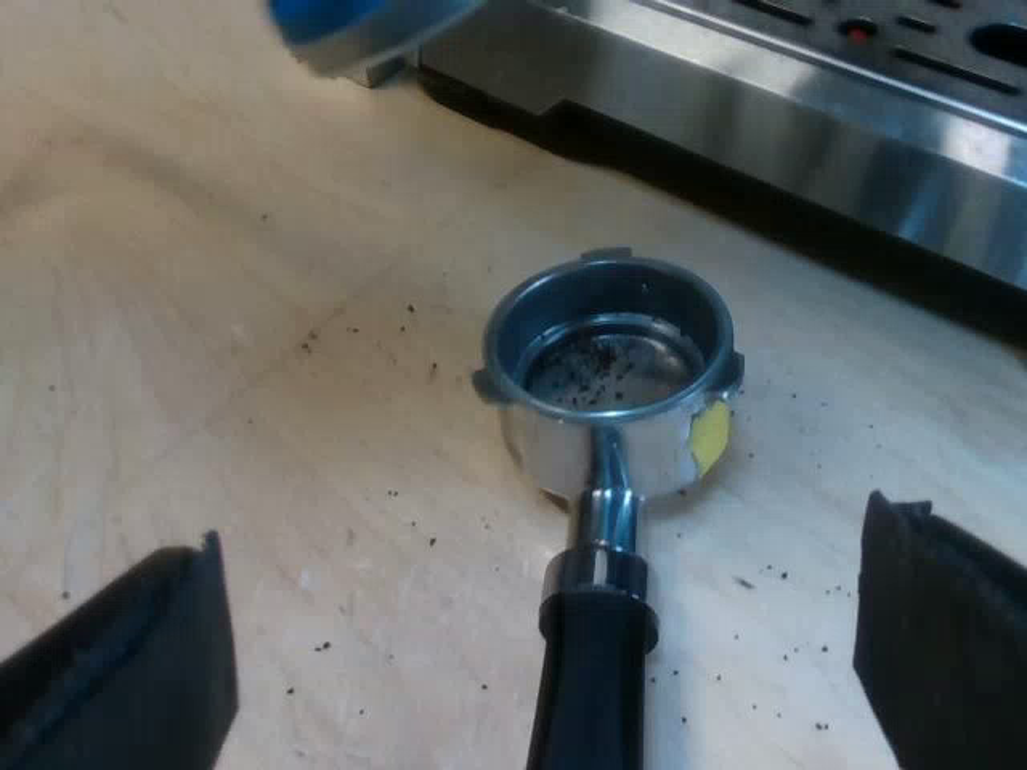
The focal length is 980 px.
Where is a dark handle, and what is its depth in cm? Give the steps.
Position in the image: (600, 632)
Endpoints: (541, 677), (644, 686)
Apparent span = sqrt((644 - 541)^2 + (686 - 677)^2) = 103 px
Physical span: about 2.0 cm
Depth = focal length * physical span / apparent span = 980 * 2.0 / 103 = 19.0 cm
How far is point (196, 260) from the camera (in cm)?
32.2
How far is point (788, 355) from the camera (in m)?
0.278
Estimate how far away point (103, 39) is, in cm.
42.5
